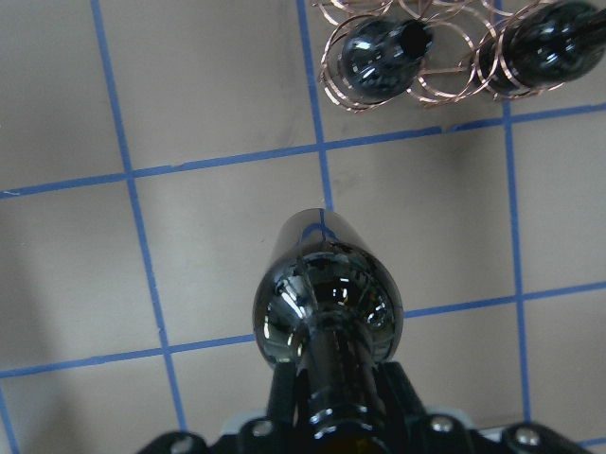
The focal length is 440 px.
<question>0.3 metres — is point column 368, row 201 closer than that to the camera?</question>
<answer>no</answer>
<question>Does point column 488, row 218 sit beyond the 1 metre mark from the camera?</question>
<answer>no</answer>
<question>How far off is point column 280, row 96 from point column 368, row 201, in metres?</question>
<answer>0.172 metres</answer>
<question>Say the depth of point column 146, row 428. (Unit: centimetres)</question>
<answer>61.2 centimetres</answer>
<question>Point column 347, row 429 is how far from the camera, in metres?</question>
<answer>0.112 metres</answer>
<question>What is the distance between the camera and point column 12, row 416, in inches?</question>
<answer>23.8 inches</answer>
